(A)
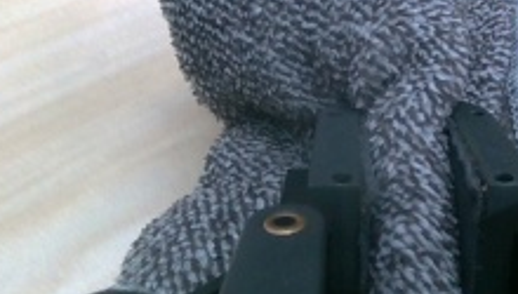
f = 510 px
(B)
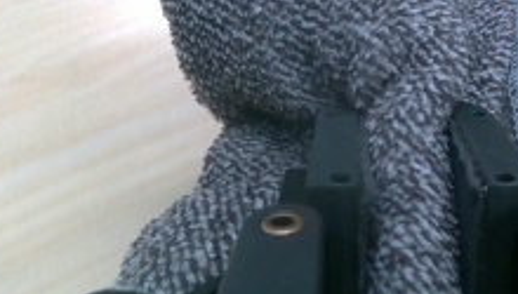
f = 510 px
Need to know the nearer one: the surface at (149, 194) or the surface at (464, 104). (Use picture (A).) The surface at (464, 104).
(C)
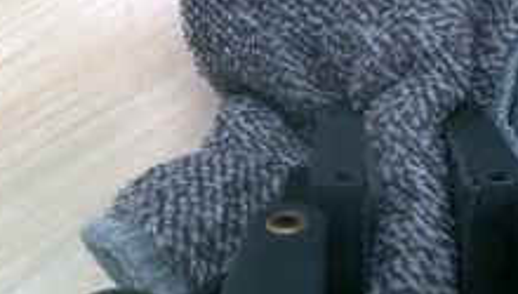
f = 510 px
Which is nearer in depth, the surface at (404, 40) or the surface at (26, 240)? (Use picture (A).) The surface at (404, 40).
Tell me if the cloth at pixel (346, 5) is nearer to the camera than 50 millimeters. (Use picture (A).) No.
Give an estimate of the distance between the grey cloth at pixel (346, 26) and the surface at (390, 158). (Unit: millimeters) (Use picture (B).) 24 millimeters.
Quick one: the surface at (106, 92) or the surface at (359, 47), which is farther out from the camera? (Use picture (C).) The surface at (106, 92).
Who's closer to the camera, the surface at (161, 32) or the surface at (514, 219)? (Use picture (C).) The surface at (514, 219).
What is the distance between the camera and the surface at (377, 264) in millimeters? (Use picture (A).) 71 millimeters.
